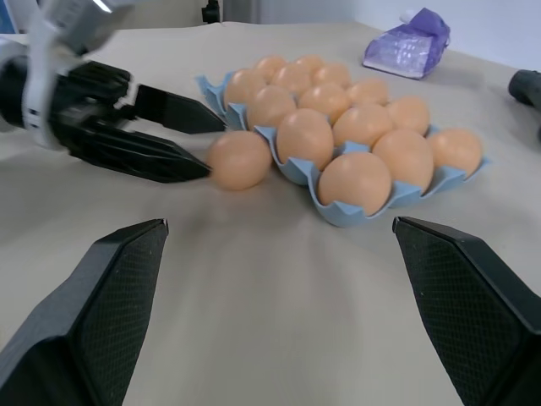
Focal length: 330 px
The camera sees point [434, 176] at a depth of 23.8 cm.
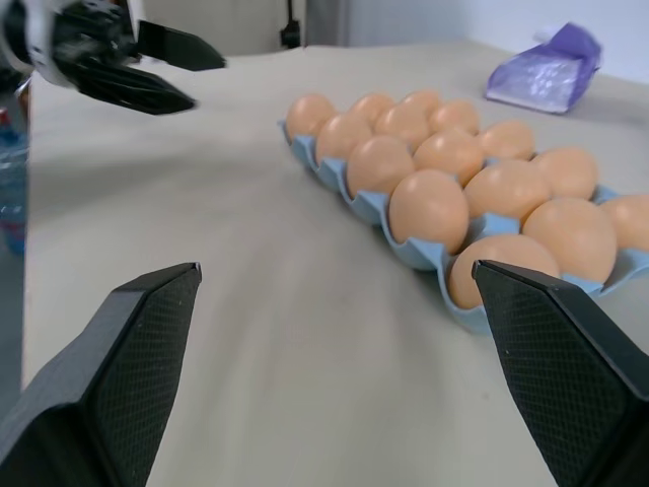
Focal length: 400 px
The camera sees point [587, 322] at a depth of 6.7 cm.
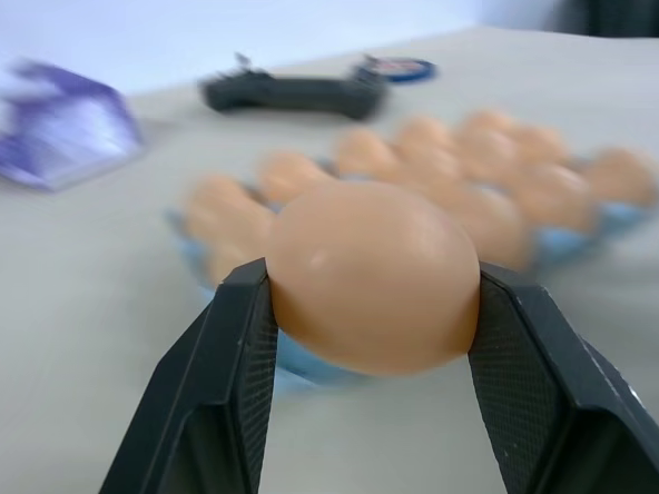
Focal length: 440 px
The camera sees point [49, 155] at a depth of 38.4 cm.
